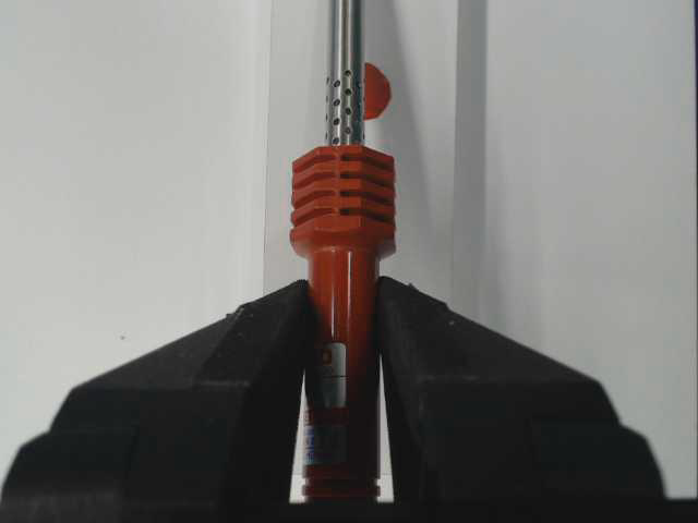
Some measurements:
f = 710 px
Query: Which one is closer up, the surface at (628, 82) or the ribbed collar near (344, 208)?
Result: Looks like the ribbed collar near (344, 208).
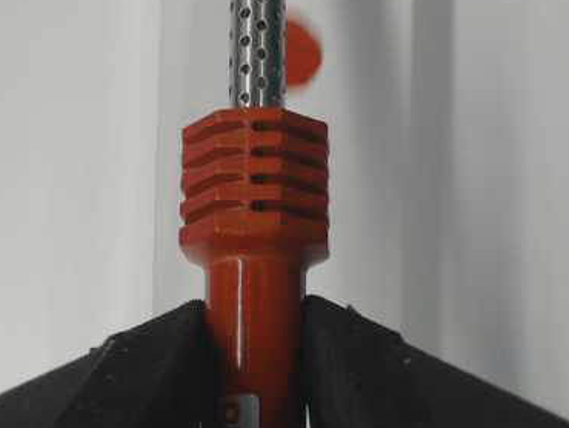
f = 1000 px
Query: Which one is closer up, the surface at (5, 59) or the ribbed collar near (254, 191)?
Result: Looks like the ribbed collar near (254, 191).
